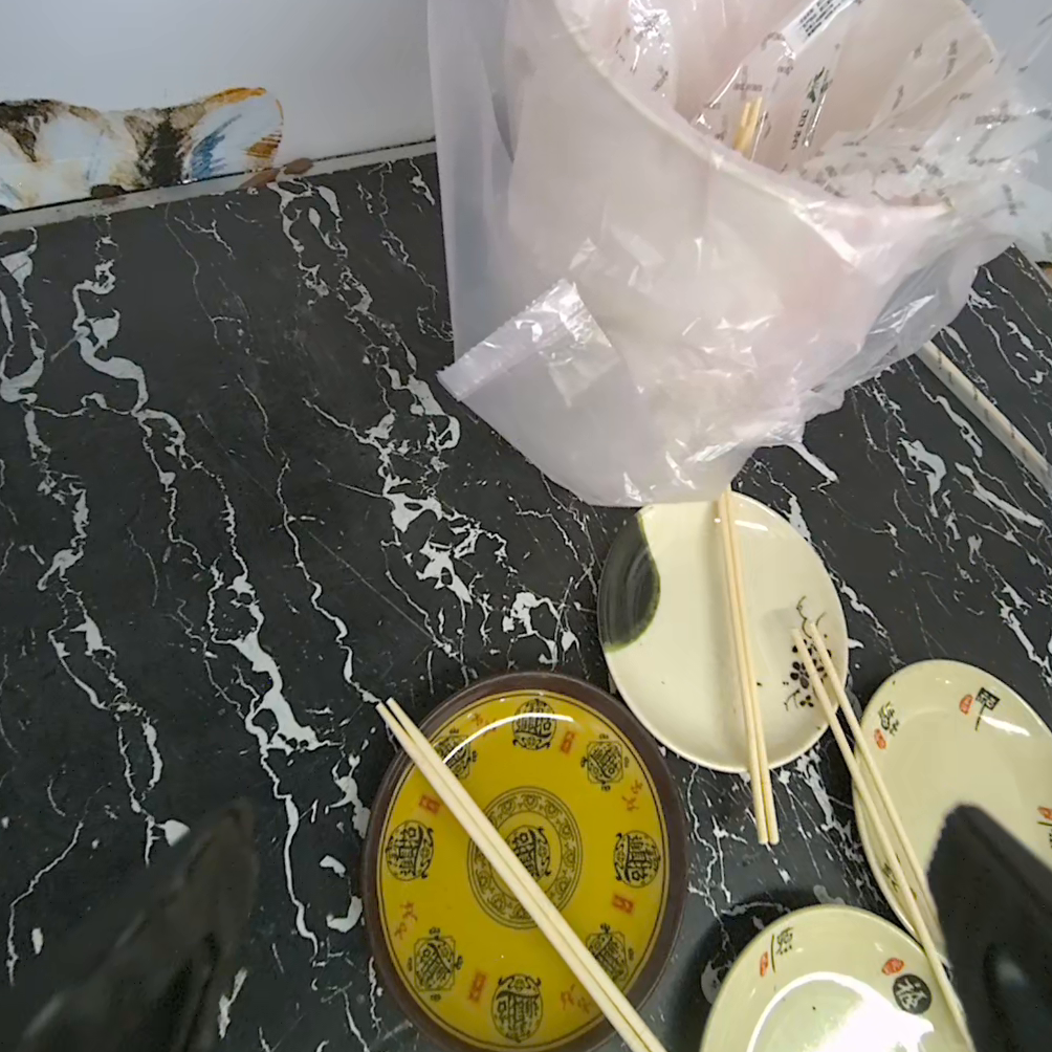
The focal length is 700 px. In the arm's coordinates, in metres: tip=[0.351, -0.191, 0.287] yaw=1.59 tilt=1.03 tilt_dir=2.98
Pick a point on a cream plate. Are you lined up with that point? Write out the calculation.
Cream plate: at (827, 1011)
Spot straight below the gripper: (439, 882)
Offset right in the picture ≈ 0.186 m
Offset up in the picture ≈ -0.051 m
Picture right, in the arm's axes = (cos(yaw), sin(yaw)) = (cos(1.59), sin(1.59)) = (-0.019, 1.000)
Picture up, in the arm's axes = (-sin(yaw), cos(yaw)) = (-1.000, -0.019)
Move = offset right × picture right + offset up × picture up = 0.186 × (-0.019, 1.000) + (-0.051) × (-1.000, -0.019) = (0.047, 0.187) m
New position = tip + move = (0.351, -0.191) + (0.047, 0.187) = (0.398, -0.004) m
Distance to move = √(0.047² + 0.187²) = 0.193 m
Lined up (within 0.02 m)? 0.193 ≥ 0.02, so no
